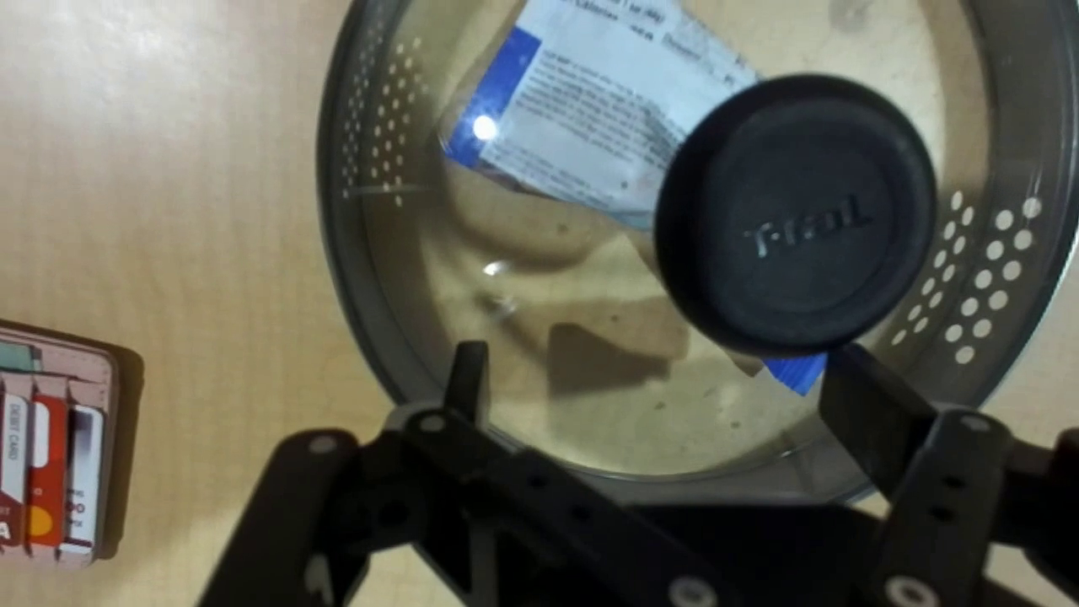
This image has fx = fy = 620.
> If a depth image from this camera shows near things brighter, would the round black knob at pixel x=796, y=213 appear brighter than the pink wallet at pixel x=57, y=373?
Yes.
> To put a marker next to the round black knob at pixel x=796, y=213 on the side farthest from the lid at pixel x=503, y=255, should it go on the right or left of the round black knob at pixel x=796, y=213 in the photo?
Right.
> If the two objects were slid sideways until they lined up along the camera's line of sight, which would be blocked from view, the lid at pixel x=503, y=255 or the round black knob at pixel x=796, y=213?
The lid.
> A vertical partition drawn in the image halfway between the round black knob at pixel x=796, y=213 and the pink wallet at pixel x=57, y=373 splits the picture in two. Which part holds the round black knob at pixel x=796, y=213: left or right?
Right.
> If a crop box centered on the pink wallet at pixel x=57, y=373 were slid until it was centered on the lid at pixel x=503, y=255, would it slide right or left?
Right.
